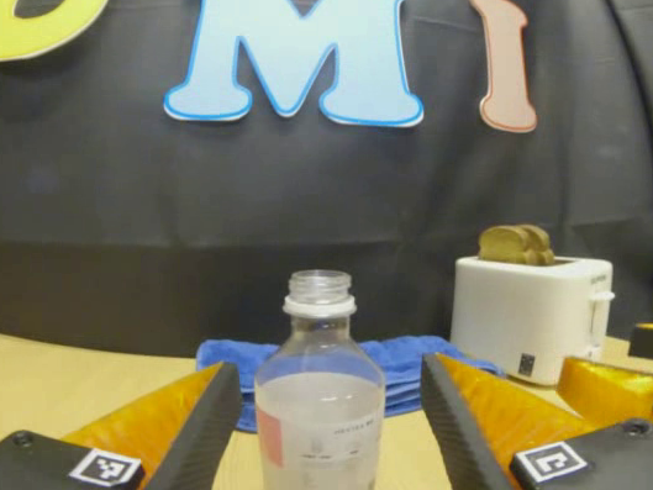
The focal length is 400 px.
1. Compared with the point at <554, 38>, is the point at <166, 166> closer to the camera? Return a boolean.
True
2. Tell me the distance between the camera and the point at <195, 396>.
0.114 meters.
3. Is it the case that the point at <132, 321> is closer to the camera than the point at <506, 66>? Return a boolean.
True
